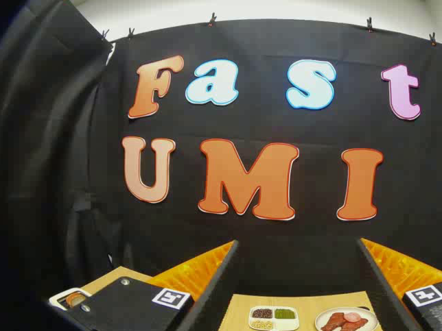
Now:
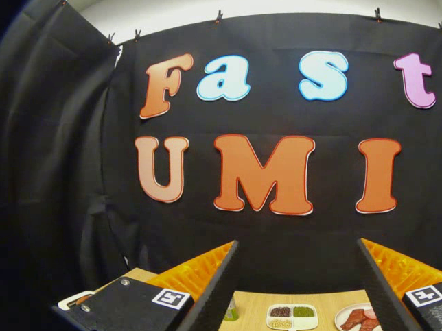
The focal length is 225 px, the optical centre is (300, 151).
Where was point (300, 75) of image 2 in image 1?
[288, 83]
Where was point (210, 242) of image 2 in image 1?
[193, 243]
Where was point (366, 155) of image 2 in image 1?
[349, 164]
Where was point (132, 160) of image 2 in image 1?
[119, 159]
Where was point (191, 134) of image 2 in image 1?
[178, 137]
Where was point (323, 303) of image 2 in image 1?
[304, 306]
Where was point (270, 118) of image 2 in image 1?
[256, 125]
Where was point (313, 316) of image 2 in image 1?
[294, 318]
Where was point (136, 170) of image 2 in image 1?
[123, 170]
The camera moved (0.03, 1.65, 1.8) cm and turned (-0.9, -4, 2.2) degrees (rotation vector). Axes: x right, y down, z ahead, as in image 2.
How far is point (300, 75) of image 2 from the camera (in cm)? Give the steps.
In image 1: (288, 83)
Lens distortion: too large to triangulate
Depth ≈ 79.9 cm
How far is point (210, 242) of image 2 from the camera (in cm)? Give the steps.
In image 1: (193, 243)
Lens distortion: too large to triangulate
Depth ≈ 76.7 cm
